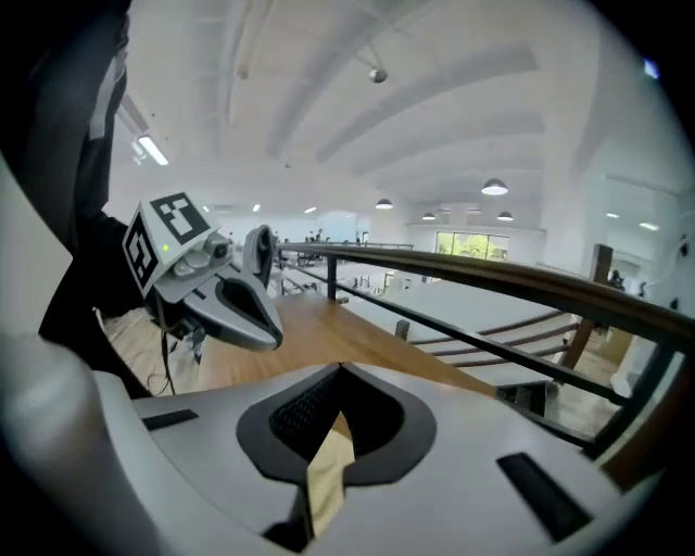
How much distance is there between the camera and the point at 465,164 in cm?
292.5

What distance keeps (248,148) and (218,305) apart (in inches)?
183.61

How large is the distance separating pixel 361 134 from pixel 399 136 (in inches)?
32.26

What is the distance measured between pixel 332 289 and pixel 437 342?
174.3 cm

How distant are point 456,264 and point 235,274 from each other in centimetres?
51.9

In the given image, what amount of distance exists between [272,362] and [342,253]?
2.093ft

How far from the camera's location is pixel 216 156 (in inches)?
108.46

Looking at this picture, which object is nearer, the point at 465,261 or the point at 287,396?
the point at 287,396

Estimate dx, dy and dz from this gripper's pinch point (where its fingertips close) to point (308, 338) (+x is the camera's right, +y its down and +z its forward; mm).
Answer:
(-115, 134, 434)

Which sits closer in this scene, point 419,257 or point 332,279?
point 419,257

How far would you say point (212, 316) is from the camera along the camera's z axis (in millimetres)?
128

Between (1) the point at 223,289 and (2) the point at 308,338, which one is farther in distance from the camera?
(2) the point at 308,338

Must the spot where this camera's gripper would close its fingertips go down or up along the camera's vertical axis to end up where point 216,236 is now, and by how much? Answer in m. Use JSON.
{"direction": "up", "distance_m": 0.109}

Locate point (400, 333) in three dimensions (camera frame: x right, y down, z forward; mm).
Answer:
(832, 750, 2321)

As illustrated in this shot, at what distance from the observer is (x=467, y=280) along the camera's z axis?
0.401 m

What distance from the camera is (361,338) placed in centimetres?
54.6

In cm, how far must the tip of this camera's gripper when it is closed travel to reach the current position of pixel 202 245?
18.5

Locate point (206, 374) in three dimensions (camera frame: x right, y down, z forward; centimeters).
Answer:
(-36.8, 24.2, 32.7)

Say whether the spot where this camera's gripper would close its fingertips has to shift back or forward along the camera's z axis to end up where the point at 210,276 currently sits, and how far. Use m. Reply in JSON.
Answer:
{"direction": "forward", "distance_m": 0.046}

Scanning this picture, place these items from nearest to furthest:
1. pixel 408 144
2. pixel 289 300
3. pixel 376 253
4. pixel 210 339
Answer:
pixel 210 339, pixel 376 253, pixel 289 300, pixel 408 144

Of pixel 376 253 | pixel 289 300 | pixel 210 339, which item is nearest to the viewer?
pixel 210 339

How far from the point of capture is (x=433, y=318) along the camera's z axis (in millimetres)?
550

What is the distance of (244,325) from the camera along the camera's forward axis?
0.147m

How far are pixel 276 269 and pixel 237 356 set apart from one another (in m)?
1.471

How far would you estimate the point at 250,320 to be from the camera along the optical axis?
156mm

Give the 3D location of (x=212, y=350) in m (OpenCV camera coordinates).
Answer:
(-0.425, 0.214, 0.421)

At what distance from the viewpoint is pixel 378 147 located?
3.163m
